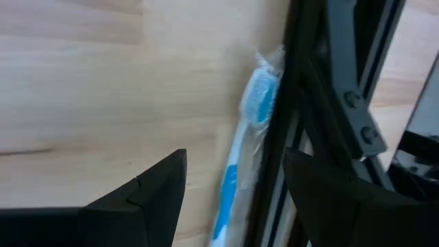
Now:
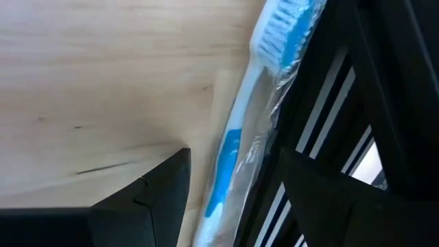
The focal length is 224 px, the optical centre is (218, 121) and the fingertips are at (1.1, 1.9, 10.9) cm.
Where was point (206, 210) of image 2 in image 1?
[213, 232]
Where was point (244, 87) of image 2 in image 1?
[237, 136]
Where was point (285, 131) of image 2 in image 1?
[269, 162]
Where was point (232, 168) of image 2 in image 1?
[232, 195]
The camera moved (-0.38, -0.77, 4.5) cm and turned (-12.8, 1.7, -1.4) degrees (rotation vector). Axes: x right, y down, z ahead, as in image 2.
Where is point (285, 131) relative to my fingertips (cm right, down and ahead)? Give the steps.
In image 1: (269, 162)
Lens distortion: small
Without the rotation = (269, 162) rotated by (12.8, -1.7, 1.4) degrees = (261, 113)
Parallax in x = 261 - 285 = -24 px
Pixels from centre = 261 - 218 = 43 px
Depth = (focal length * move right - pixels from centre * move ahead) / parallax = (224 * (-0.38) - 43 * 4.5) / (-24) = (-85.12 - 193.5) / (-24) = -278.62 / (-24) = 11.6 cm
Right of the camera = (x - centre x) * depth / focal length = (285 - 218) * 11.6 / 224 = 3.5 cm
Down from the camera = (y - centre y) * depth / focal length = (131 - 121) * 11.6 / 224 = 0.5 cm
Offset = (right, down, depth) - fingertips = (3.5, 0.5, 11.6) - (1.1, 1.9, 10.9) = (2.4, -1.4, 0.7) cm
Between the fingers? maybe
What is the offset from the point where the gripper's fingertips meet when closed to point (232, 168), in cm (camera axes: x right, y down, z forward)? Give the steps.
In image 1: (232, 195)
Lens distortion: small
Without the rotation = (232, 195) rotated by (12.8, -1.7, 1.4) degrees = (224, 143)
Parallax in y = 143 - 168 = -25 px
Pixels from centre = 143 - 121 = 22 px
Depth = (focal length * move down - pixels from centre * move ahead) / parallax = (224 * (-0.77) - 22 * 4.5) / (-25) = (-172.48 - 99) / (-25) = -271.48 / (-25) = 10.9 cm
Right of the camera = (x - centre x) * depth / focal length = (232 - 218) * 10.9 / 224 = 0.7 cm
Down from the camera = (y - centre y) * depth / focal length = (168 - 121) * 10.9 / 224 = 2.3 cm
Offset = (right, down, depth) - fingertips = (0.7, 2.3, 10.9) - (1.1, 1.9, 10.9) = (-0.4, 0.4, 0.0) cm
Between the fingers? yes
